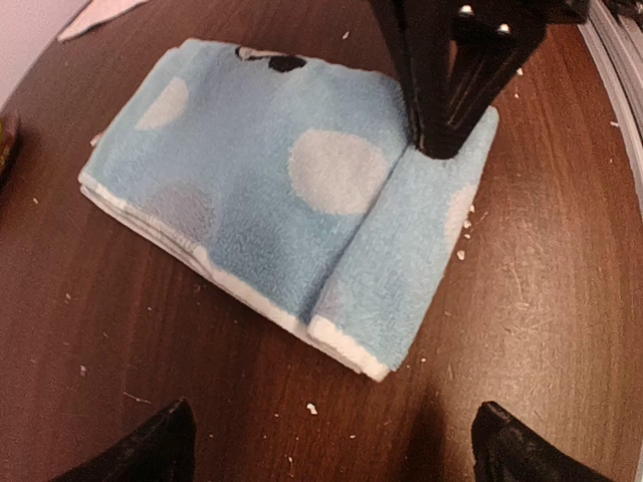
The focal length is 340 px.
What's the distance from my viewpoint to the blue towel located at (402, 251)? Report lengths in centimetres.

Somewhere near 11.6 centimetres.

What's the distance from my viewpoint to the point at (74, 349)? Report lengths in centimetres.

Somewhere near 15.0 centimetres.

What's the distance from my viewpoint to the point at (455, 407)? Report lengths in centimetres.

Somewhere near 11.6 centimetres.

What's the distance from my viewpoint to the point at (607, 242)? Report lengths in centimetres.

Somewhere near 12.6 centimetres.

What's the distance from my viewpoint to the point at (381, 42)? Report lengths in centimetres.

Somewhere near 19.1 centimetres.

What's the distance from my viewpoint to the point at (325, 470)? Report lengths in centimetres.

Somewhere near 11.5 centimetres.

